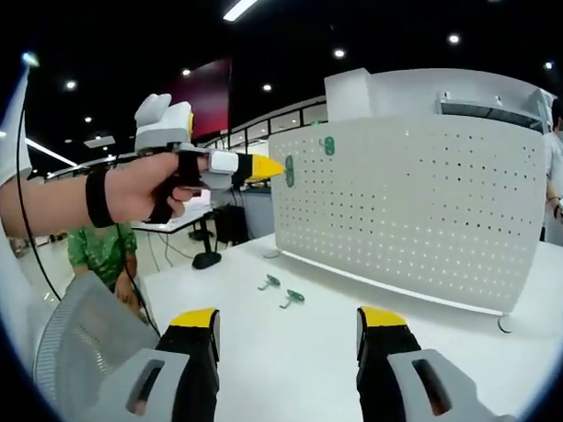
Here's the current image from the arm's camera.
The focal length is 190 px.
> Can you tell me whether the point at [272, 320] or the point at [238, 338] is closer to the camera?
the point at [238, 338]
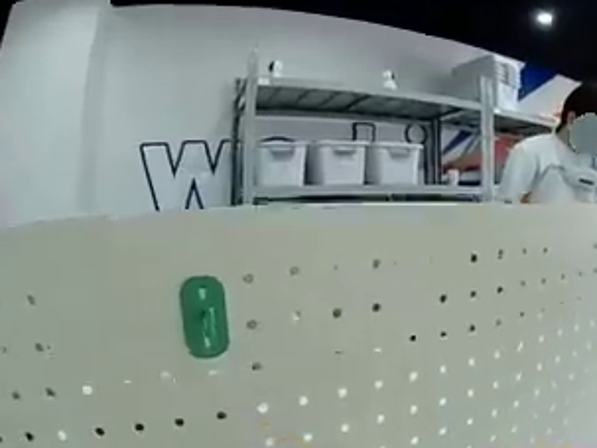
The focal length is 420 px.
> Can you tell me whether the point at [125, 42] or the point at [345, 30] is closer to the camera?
the point at [125, 42]
